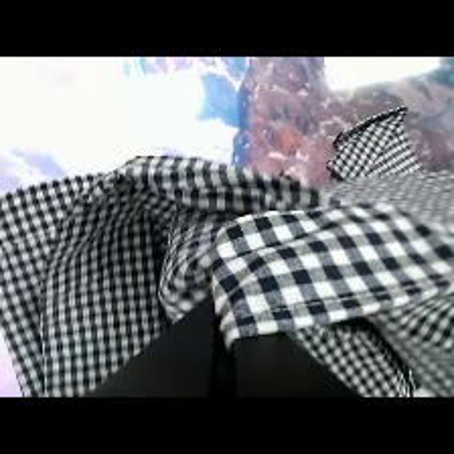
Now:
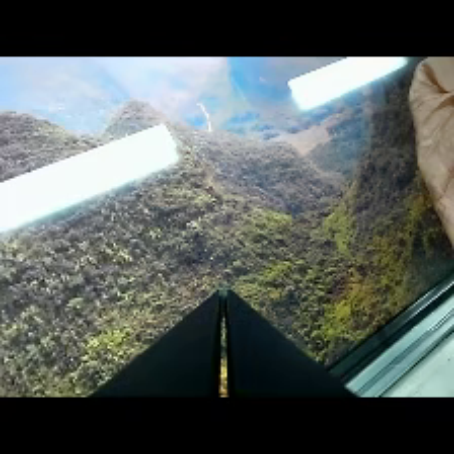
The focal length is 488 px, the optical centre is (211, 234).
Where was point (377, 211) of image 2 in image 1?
out of view
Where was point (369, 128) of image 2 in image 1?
out of view
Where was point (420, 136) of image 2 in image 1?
out of view
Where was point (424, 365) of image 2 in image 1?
out of view
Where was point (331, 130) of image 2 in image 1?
out of view
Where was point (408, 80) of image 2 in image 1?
out of view
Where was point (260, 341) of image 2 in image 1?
on the gripper
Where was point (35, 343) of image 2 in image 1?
on the gripper
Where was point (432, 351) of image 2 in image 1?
out of view
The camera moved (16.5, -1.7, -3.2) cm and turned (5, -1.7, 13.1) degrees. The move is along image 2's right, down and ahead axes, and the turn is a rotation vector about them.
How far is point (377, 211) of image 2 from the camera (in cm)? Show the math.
In image 1: out of view, so can't triangulate
Depth by eye ≈ 69.1 cm
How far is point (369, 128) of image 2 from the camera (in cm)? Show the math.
In image 1: out of view, so can't triangulate
Depth by eye ≈ 73.0 cm
